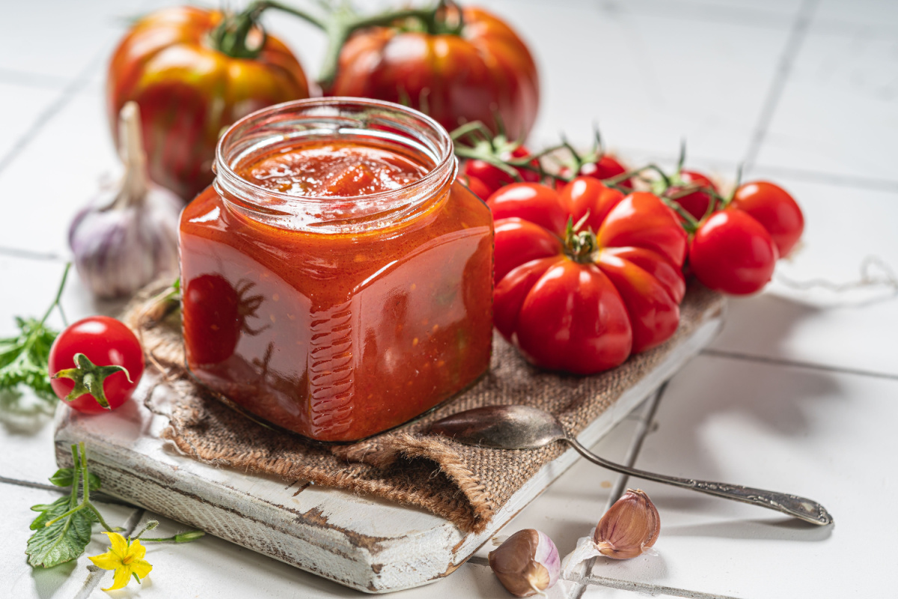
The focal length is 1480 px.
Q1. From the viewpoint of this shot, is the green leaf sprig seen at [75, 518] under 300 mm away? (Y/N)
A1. N

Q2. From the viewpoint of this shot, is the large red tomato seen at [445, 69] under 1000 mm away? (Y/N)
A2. Y

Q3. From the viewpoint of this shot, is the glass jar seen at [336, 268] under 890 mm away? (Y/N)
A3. Y

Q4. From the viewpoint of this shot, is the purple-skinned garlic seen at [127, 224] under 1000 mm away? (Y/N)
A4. Y

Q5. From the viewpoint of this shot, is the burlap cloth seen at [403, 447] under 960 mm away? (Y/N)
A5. Y

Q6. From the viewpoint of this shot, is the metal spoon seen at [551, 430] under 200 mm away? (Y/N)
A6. N

